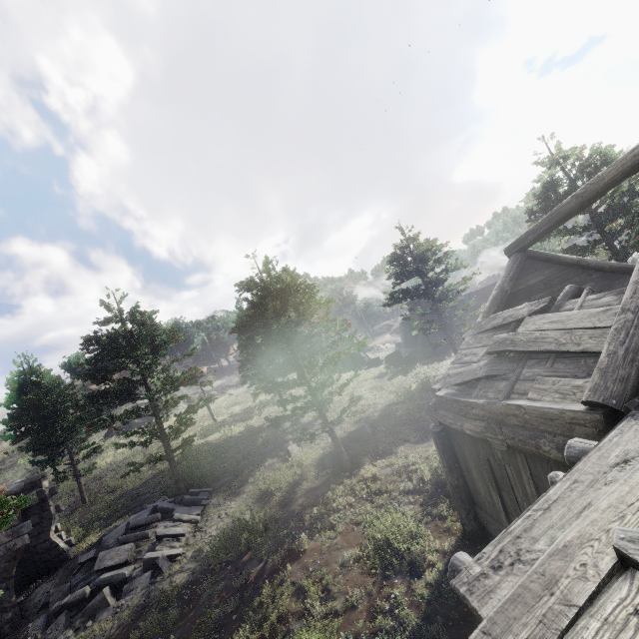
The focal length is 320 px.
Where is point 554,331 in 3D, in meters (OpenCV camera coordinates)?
(4.02, 0.21, 5.46)

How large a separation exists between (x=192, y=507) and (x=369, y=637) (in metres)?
10.8

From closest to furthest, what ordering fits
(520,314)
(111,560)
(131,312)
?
(520,314) → (111,560) → (131,312)

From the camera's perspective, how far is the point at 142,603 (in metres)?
10.1

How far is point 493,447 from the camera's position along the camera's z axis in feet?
20.4

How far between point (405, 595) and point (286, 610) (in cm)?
292

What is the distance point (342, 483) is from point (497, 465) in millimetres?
7439

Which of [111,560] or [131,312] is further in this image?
[131,312]

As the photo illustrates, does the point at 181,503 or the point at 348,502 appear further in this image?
the point at 181,503

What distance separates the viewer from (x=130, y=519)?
47.8 ft

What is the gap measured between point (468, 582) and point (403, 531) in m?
6.14

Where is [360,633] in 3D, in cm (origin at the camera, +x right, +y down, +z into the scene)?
(84, 633, 644)

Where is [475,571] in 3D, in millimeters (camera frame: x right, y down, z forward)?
(1428, 2304, 2920)

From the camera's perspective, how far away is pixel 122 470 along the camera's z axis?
25531 millimetres

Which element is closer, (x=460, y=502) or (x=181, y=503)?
(x=460, y=502)

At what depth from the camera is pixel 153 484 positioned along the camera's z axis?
20.3m

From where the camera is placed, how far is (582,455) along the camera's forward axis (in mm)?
3492

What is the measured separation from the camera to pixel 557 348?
16.9ft

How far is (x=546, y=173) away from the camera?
54.1 ft

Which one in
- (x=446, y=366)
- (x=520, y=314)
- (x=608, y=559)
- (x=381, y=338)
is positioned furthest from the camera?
(x=381, y=338)

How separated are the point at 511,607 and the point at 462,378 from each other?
5.05m

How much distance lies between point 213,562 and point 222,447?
13.3 metres

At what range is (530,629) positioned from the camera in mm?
2246
